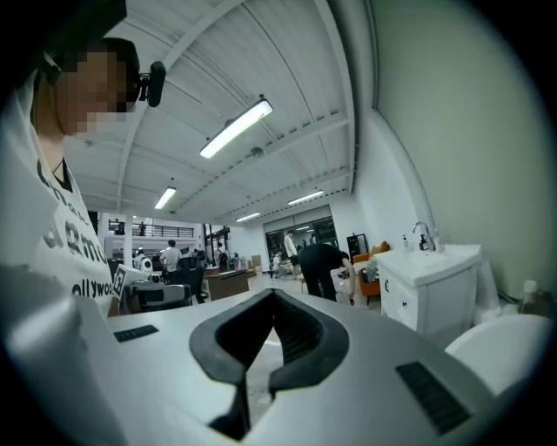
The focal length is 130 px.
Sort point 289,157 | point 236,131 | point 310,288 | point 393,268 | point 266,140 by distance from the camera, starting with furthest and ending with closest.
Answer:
1. point 289,157
2. point 266,140
3. point 310,288
4. point 236,131
5. point 393,268

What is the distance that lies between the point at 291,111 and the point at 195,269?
8.561ft

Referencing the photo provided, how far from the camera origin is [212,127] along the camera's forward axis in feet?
5.099

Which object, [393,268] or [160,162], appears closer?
[393,268]

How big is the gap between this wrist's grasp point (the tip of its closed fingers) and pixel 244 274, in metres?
3.039

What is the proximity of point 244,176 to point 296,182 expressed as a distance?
1531mm

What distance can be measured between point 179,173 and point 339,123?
10.328ft

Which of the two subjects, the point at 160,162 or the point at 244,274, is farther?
the point at 244,274

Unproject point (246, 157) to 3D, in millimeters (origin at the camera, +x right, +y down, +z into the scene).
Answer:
(-575, -1341, 2387)

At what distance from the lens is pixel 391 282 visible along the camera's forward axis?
0.858 metres

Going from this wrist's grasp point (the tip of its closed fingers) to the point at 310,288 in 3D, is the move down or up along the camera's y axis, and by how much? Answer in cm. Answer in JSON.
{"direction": "down", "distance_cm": 84.2}

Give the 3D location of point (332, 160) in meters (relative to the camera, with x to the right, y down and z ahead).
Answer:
(1.406, -1.594, 2.905)

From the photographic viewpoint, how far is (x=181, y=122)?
130.5cm

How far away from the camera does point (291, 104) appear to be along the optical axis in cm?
144.8

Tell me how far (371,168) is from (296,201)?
8.215ft

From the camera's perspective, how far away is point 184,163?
2.082 metres

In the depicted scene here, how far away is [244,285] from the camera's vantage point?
280.7cm

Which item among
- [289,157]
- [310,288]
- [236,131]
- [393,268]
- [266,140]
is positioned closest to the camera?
[393,268]

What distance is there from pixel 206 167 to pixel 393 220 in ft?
11.432

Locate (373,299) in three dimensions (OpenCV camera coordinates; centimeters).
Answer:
(155.3, 117.5, 163.7)

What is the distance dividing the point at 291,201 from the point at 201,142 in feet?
10.040

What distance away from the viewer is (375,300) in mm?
1587

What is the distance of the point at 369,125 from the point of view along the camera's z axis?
1.327 m

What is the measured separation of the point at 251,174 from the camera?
3025 millimetres

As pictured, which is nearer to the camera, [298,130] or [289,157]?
[298,130]

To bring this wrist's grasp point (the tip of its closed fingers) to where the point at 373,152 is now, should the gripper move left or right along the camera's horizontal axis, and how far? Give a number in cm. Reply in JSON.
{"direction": "right", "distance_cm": 149.4}

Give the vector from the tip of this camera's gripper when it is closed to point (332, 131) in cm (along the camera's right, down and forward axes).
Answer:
(104.1, -176.3, 187.0)
